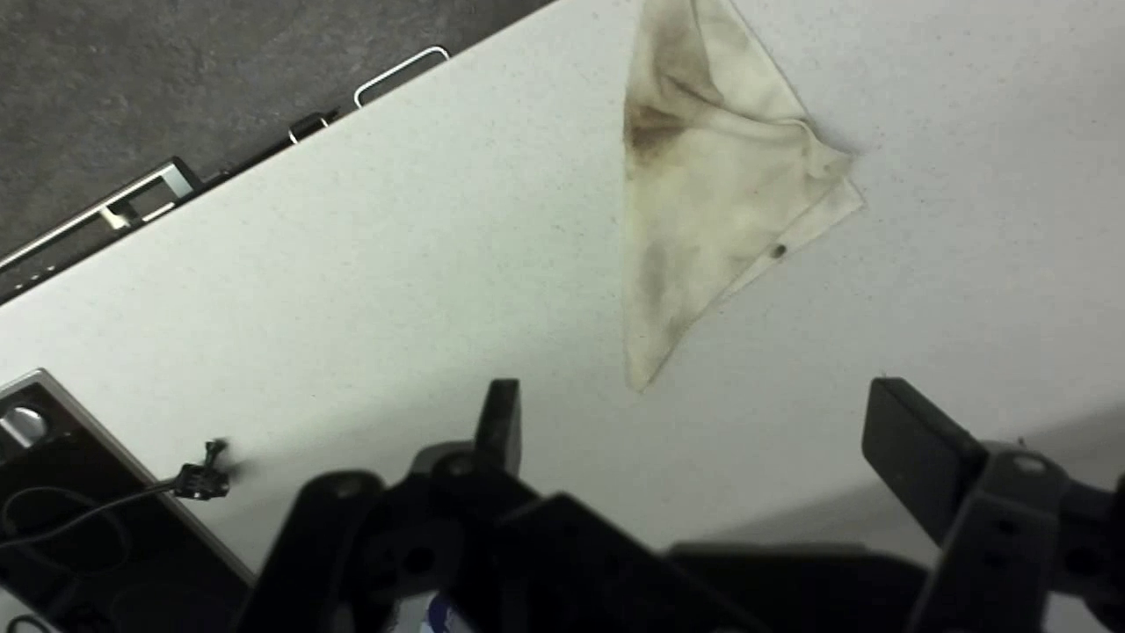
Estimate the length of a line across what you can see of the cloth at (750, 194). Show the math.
Real size: about 20.0 cm
Endpoints: (627, 194), (859, 194)
Apparent size = 859 - 627 = 232 px
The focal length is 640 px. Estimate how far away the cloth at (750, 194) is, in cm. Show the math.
Distance = focal length * real size / apparent size = 640 * 20.0 / 232 = 55.2 cm
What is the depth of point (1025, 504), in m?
0.099
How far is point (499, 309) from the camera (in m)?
0.639
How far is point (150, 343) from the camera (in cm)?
67.1
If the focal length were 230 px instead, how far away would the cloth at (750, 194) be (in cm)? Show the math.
Distance = focal length * real size / apparent size = 230 * 20.0 / 232 = 19.8 cm
